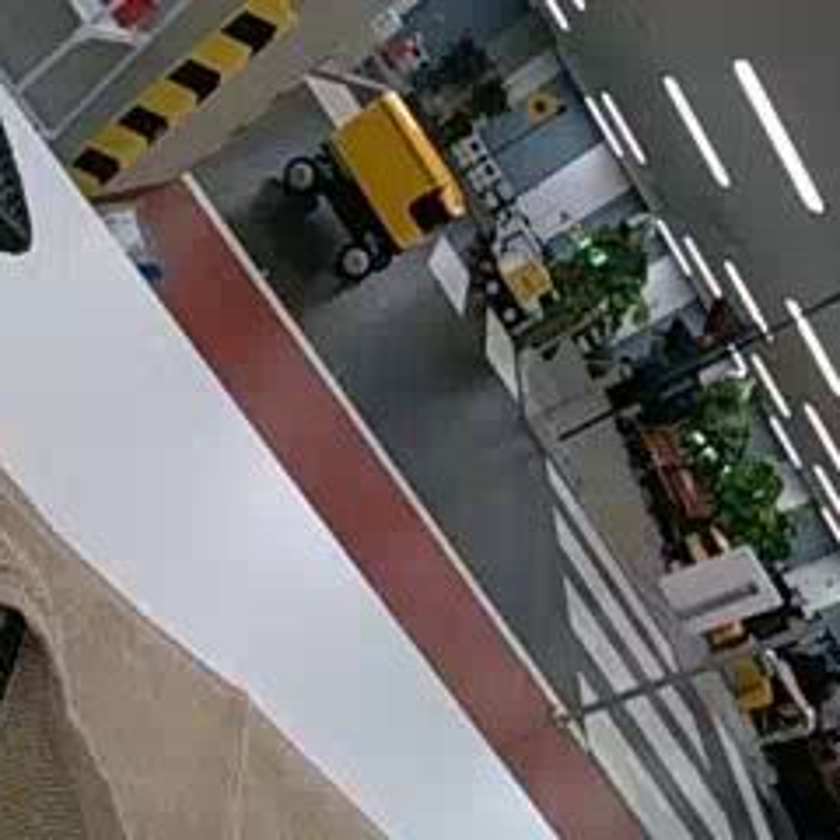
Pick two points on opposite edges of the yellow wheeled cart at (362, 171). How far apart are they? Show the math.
Real size ~ 72.1 cm
Opposite edges: (336, 130), (412, 248)
Size in the image = sqrt((412 - 336)**2 + (248 - 130)**2) = 140 px
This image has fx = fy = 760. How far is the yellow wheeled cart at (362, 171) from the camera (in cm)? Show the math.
Depth = focal length * real size / size in the image = 760 * 72.1 / 140 = 391.4 cm
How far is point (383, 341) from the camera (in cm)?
420.8
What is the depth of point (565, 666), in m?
3.901
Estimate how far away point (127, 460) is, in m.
0.452
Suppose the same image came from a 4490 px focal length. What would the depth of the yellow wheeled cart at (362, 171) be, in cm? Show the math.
Depth = focal length * real size / size in the image = 4490 * 72.1 / 140 = 2312.3 cm
